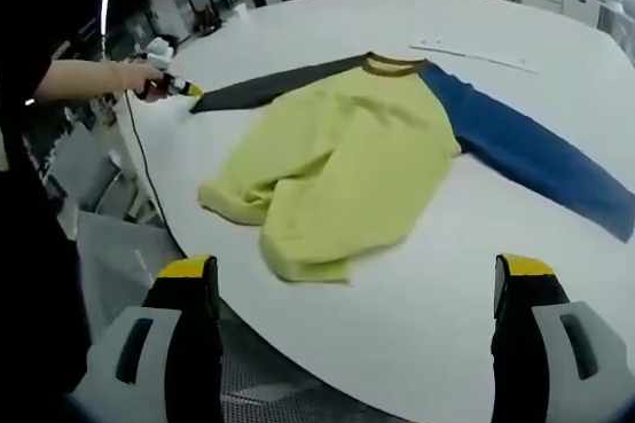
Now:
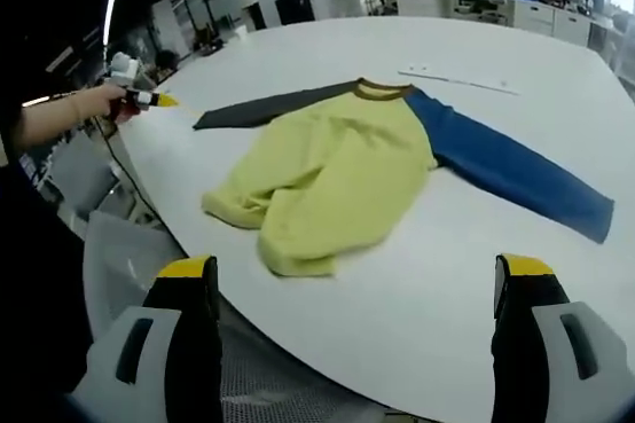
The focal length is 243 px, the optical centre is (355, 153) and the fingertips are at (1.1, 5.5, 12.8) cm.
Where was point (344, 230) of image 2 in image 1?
[358, 228]
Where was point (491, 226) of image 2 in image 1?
[519, 222]
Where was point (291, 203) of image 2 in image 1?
[297, 195]
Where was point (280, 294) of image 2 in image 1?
[286, 299]
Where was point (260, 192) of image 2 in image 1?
[262, 182]
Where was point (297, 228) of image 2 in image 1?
[304, 226]
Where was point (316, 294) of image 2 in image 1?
[325, 299]
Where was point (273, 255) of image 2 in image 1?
[278, 256]
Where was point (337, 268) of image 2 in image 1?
[352, 272]
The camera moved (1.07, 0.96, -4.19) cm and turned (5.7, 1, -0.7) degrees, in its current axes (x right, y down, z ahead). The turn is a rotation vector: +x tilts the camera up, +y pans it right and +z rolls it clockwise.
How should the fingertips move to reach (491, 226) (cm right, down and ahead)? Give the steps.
In image 1: (519, 222)
Lens distortion: too large to triangulate
Depth by eye ≈ 25.0 cm
Right of the camera ≈ 16.4 cm
Down from the camera ≈ 8.8 cm
From the fingertips = (right, down, depth) - fingertips = (16.4, 8.8, 25.0) - (1.1, 5.5, 12.8) = (15.3, 3.3, 12.2) cm
If I closed now, would that point be between the fingertips? no
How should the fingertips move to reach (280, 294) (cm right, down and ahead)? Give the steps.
In image 1: (286, 299)
Lens distortion: noticeable, but triangulation still works here
Corrected for the turn = (286, 299) rotated by (-5.7, -1, 0.7) degrees = (274, 334)
Disparity in y = 334 - 294 = 40 px
Pixels from centre = 334 - 153 = 181 px
Depth = (focal length * move down - pixels from centre * move ahead) / disparity = (243 * 0.96 - 181 * (-4.19)) / 40 = (233.28 - (-758.39)) / 40 = 991.67 / 40 = 24.8 cm
Right of the camera ≈ -9.0 cm
Down from the camera ≈ 17.0 cm
From the fingertips = (right, down, depth) - fingertips = (-9.0, 17.0, 24.8) - (1.1, 5.5, 12.8) = (-10.1, 11.5, 12.0) cm
If I closed now, would that point be between the fingertips? no
